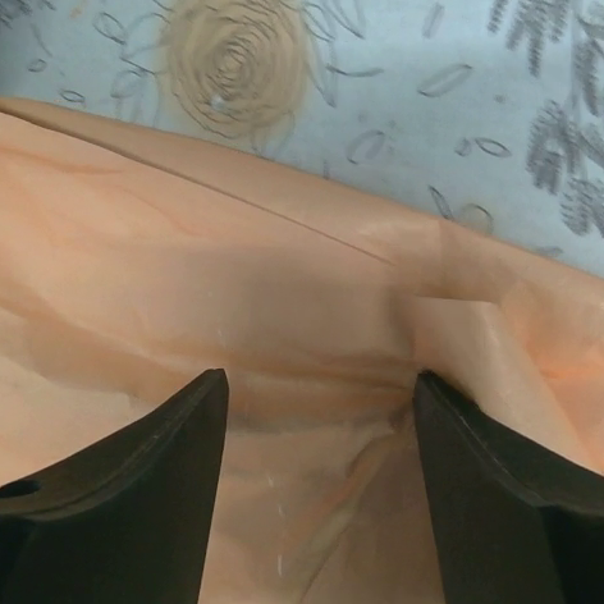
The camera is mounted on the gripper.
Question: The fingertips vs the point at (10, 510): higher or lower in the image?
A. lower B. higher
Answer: B

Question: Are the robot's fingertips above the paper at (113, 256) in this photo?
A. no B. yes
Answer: A

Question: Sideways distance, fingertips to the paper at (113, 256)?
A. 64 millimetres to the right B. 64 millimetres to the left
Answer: B

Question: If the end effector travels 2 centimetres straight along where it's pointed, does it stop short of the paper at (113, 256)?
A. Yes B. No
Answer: A

